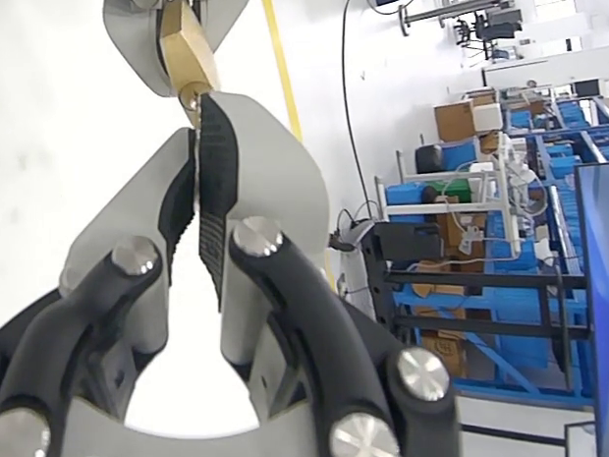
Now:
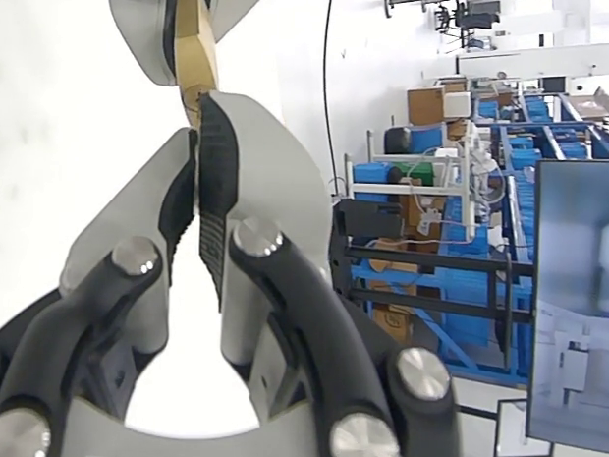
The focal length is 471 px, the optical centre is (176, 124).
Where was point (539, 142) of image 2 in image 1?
[578, 148]
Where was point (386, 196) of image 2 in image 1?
[422, 216]
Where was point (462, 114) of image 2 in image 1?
[493, 126]
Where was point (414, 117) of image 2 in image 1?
[444, 134]
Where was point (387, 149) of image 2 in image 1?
[419, 169]
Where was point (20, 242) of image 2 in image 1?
[23, 265]
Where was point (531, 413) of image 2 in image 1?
[601, 436]
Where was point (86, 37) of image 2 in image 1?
[79, 68]
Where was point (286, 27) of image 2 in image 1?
[301, 53]
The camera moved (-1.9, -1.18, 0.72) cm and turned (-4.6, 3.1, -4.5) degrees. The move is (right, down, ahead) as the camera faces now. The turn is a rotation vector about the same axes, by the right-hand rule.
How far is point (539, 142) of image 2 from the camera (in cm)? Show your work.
In image 1: (578, 148)
Lens distortion: too large to triangulate
Depth: about 447.0 cm
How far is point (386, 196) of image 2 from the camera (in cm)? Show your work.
In image 1: (422, 216)
Lens distortion: small
With the camera's turn undone = (422, 216) rotated by (4.6, -3.1, 4.5) degrees = (381, 193)
Shift in x = 381 - 386 = -5 px, too small to triangulate
Depth: about 301.7 cm
